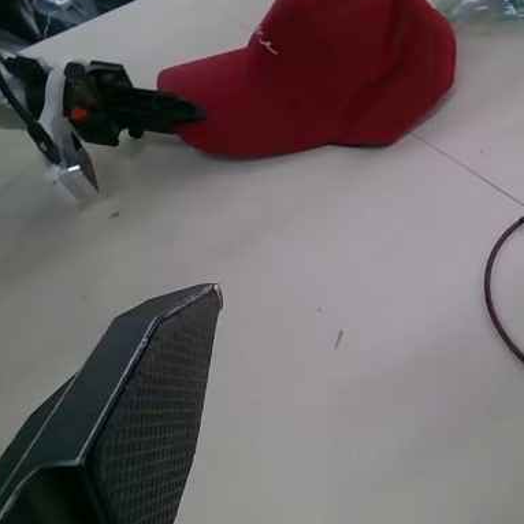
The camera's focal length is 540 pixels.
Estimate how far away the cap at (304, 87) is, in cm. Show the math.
Actual size ≈ 21.7 cm
Opposite edges: (210, 152), (428, 4)
Apparent size = sqrt((428 - 210)^2 + (152 - 4)^2) = 263 px
Distance from the camera = focal length * actual size / apparent size = 540 * 21.7 / 263 = 44.6 cm
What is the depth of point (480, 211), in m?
0.38
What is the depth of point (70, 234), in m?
0.42
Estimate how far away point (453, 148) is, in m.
0.43
